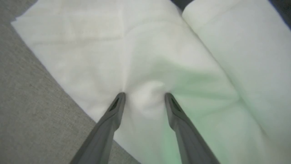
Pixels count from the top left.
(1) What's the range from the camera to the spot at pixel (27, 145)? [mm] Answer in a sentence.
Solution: Looking through the camera, the spot at pixel (27, 145) is about 97 mm away.
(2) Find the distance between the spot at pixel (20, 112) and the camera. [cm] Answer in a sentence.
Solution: The estimated depth of the spot at pixel (20, 112) from the camera is 9.5 cm.
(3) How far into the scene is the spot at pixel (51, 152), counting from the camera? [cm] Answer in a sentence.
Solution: The spot at pixel (51, 152) is at a depth of 10.2 cm.
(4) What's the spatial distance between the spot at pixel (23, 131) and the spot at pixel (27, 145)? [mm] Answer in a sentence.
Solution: The distance separating the spot at pixel (23, 131) and the spot at pixel (27, 145) is roughly 14 mm.
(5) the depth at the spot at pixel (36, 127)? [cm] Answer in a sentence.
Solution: The spot at pixel (36, 127) has a depth from the camera of 9.8 cm.
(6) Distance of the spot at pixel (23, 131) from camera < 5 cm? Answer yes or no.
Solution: no
